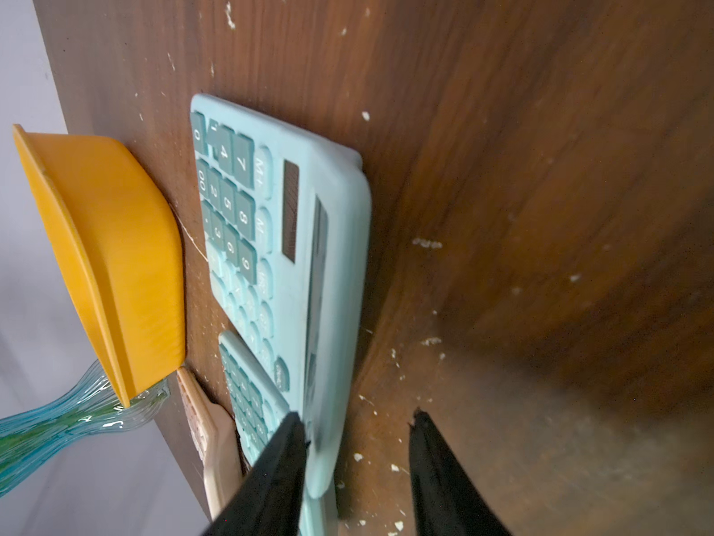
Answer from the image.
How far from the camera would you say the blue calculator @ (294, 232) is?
9.7 cm or so.
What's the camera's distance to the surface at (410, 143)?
Estimated at 9.4 cm.
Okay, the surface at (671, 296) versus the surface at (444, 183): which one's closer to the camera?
Should be the surface at (671, 296).
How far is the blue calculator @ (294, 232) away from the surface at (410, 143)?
About 4.5 cm apart.
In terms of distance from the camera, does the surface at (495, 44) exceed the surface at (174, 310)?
no
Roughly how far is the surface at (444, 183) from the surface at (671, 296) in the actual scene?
Approximately 5.8 cm.
